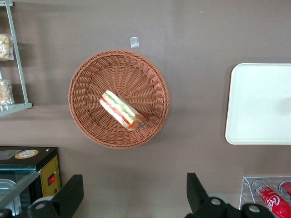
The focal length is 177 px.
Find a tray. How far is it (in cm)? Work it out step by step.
Position in the image: (259, 104)
Edges: (258, 63), (258, 144)
Size in pixels = 144 - 63 = 81 px
True size ≈ 26.5 cm
Distance from the camera = focal length · true size / size in pixels = 177 · 26.5 / 81 = 57.9 cm
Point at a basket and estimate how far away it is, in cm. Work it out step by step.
Position in the image: (91, 81)
Edges: (68, 99), (169, 99)
Size in pixels = 169 - 68 = 101 px
True size ≈ 29.5 cm
Distance from the camera = focal length · true size / size in pixels = 177 · 29.5 / 101 = 51.7 cm
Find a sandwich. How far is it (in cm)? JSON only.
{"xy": [121, 110], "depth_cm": 47.5}
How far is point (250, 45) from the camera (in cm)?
53.1
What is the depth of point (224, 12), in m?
0.514
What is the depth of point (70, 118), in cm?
58.5
